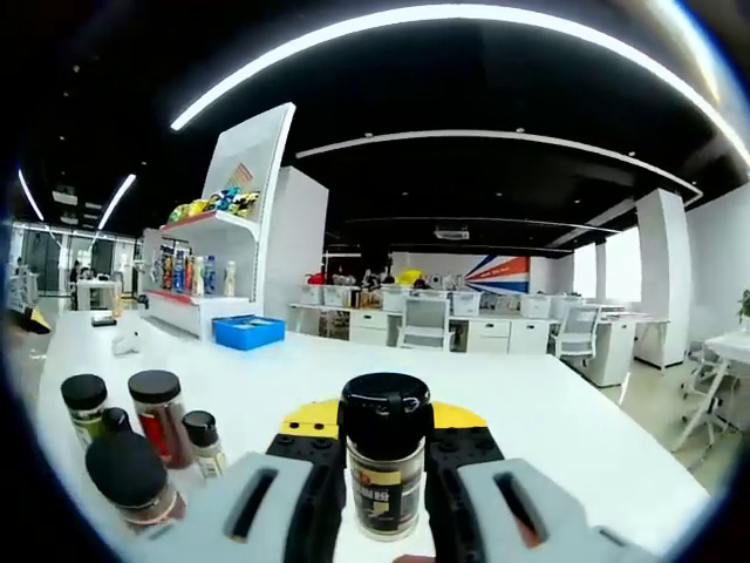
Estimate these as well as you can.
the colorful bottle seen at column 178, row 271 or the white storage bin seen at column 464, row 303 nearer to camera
The colorful bottle

